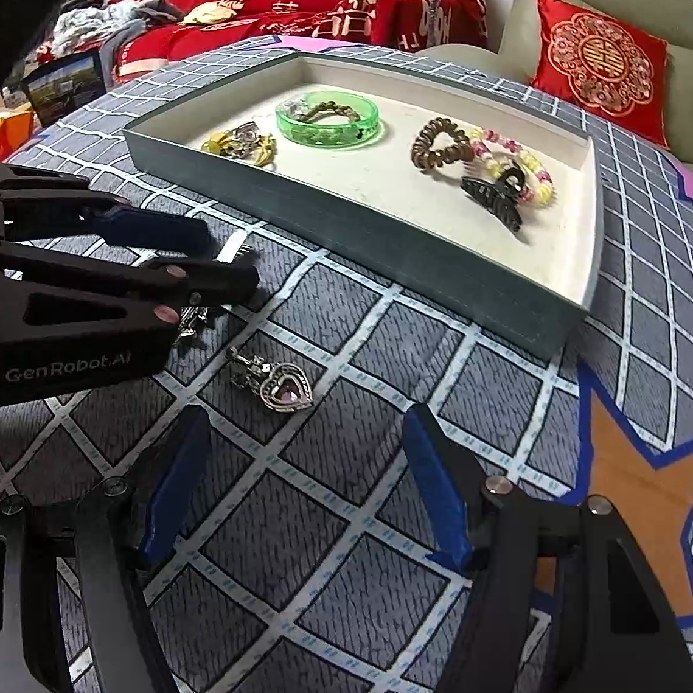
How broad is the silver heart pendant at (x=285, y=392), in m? 0.019 metres
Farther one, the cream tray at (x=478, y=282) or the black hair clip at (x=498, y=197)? the black hair clip
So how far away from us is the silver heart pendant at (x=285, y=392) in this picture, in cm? 13.5 centimetres
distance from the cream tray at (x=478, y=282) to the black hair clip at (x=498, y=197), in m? 0.078 metres
